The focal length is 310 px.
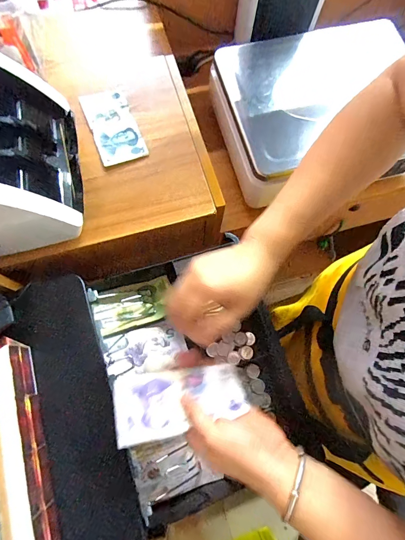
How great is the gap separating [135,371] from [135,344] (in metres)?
0.038

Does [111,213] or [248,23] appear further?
[248,23]

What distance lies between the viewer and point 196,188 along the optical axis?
0.463 m

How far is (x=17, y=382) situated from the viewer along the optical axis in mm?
339

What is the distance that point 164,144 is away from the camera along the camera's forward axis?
486mm

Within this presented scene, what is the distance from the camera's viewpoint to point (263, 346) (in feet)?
1.452

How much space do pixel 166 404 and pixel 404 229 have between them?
0.907 ft

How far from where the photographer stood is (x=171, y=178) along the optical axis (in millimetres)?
469

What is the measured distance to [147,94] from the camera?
1.706 ft

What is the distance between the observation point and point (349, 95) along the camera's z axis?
2.086ft

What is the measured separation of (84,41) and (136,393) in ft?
2.633

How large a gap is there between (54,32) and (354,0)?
2.433ft

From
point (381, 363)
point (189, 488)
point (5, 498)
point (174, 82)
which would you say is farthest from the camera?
point (174, 82)

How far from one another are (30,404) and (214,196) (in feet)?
1.151

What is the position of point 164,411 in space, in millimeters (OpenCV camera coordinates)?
(-40, 147, 327)

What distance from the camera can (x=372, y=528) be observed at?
25.7cm

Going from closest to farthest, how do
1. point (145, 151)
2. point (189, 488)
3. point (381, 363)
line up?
point (381, 363), point (189, 488), point (145, 151)

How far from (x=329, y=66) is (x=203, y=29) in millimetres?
260

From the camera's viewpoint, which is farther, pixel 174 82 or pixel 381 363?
pixel 174 82

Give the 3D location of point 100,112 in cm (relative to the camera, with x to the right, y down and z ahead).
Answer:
(-16.2, -25.0, 49.6)

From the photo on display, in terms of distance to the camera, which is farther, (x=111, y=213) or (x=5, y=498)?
(x=111, y=213)

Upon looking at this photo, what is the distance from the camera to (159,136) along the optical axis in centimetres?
49.1

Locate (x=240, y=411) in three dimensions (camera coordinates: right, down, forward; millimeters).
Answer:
(40, 150, 332)
